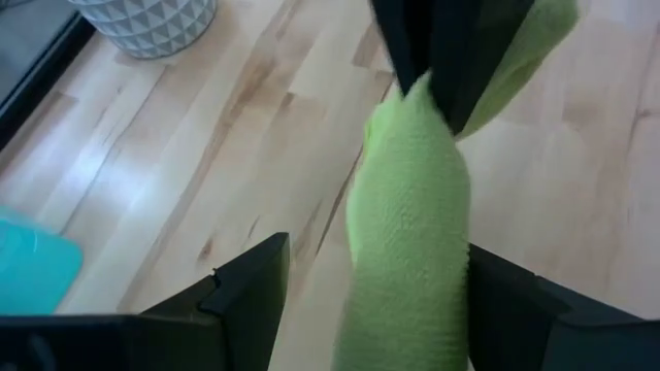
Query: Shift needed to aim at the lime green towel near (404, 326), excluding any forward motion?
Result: 0.008 meters right, then 0.005 meters down.
